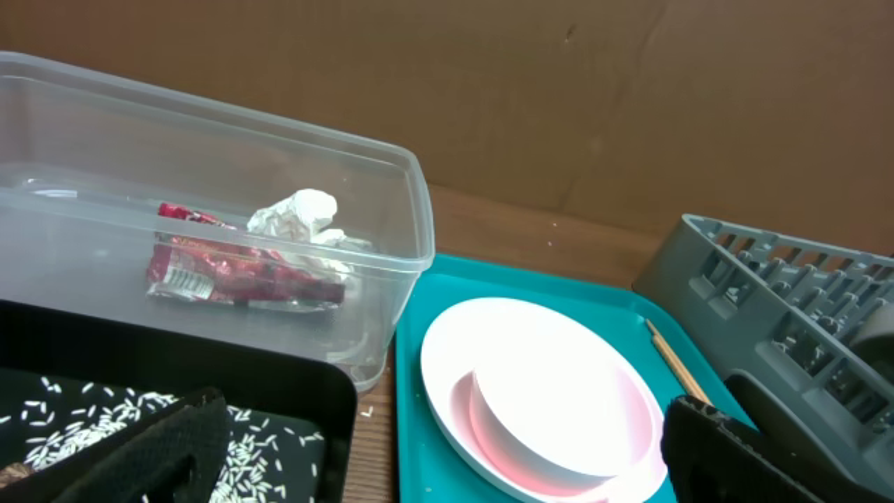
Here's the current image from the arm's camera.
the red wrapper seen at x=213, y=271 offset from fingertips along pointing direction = 13.6 centimeters
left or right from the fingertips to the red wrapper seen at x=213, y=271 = left
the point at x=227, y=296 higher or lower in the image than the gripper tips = higher
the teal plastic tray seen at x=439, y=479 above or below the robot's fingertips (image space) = below
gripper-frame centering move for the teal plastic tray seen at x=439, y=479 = 0.5 centimeters left; 16.4 centimeters down
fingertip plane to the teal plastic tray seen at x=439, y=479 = 10.9 centimeters
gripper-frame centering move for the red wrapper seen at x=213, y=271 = 12.2 centimeters left; 4.0 centimeters down
